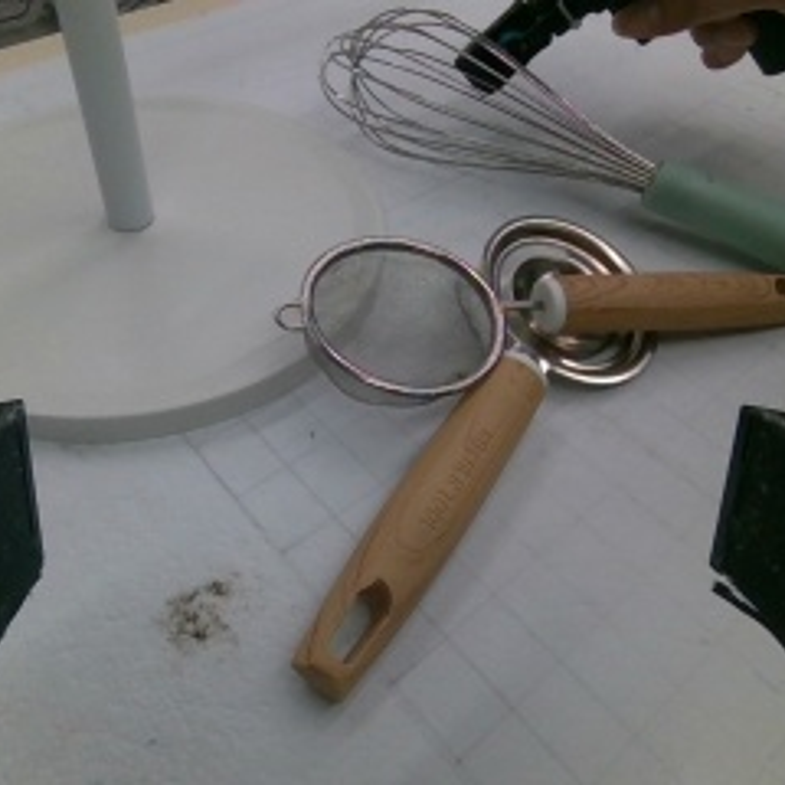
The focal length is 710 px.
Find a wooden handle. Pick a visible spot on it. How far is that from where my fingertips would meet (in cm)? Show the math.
Where the fingertips would meet: at (370, 431), depth ≈ 11.2 cm
Wooden handle: at (423, 521), depth ≈ 19.3 cm
Ahead = object depth - fingertip depth = 19.3 - 11.2 = 8.1 cm
Right of the fingertips ≈ 2.2 cm
Down from the fingertips ≈ 3.0 cm
Total distance = sqrt(ahead^2 + right^2 + down^2) = sqrt(8.1^2 + 2.2^2 + 3.0^2) = 8.9 cm
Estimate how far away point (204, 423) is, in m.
0.23
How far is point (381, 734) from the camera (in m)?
0.17
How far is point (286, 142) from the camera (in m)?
0.33
